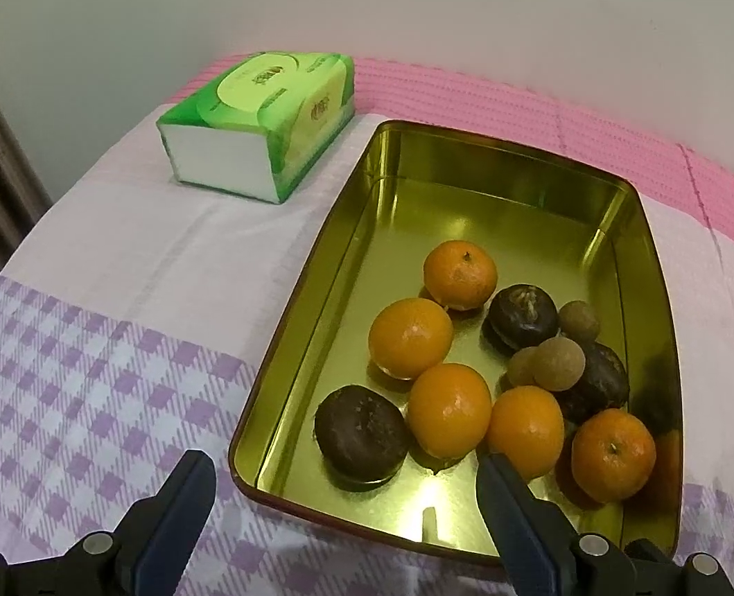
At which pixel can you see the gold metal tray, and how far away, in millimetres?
<405, 166>, 286 millimetres
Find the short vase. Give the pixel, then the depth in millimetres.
I can't find the short vase in this picture.
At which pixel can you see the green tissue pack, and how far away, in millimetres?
<267, 121>, 242 millimetres
